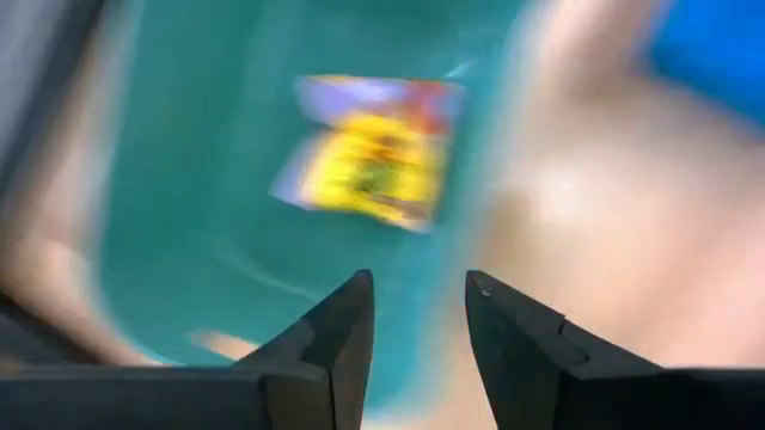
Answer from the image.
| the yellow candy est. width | 7 centimeters |
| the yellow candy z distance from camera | 19 centimeters |
